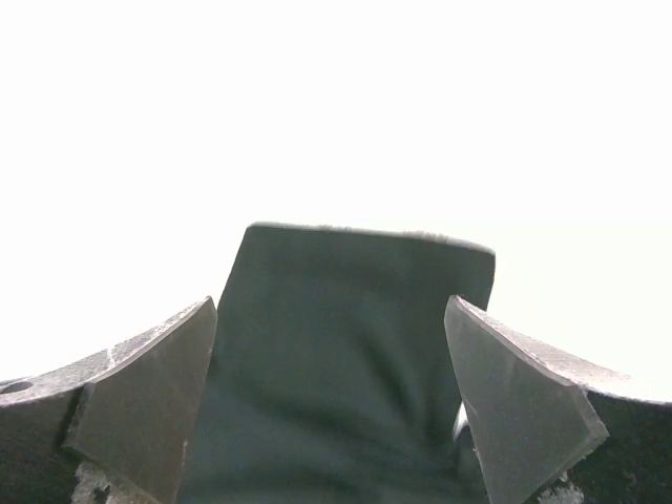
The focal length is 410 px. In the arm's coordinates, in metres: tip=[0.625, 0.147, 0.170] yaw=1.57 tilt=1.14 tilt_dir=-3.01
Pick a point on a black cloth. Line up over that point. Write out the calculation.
Black cloth: at (330, 404)
Going straight down, the gripper lands at: (393, 334)
Error right in the picture ≈ -0.047 m
Error up in the picture ≈ -0.048 m
Picture right, in the arm's axes = (cos(yaw), sin(yaw)) = (cos(1.57), sin(1.57)) = (0.001, 1.000)
Picture up, in the arm's axes = (-sin(yaw), cos(yaw)) = (-1.000, 0.001)
Move = error right × picture right + error up × picture up = -0.047 × (0.001, 1.000) + (-0.048) × (-1.000, 0.001) = (0.048, -0.047) m
Goal = tip + move = (0.625, 0.147) + (0.048, -0.047) = (0.673, 0.100) m
Length of the move = √(0.048² + (-0.047)²) = 0.067 m
Lined up before the move (within 0.02 m)? 0.067 ≥ 0.02, so no
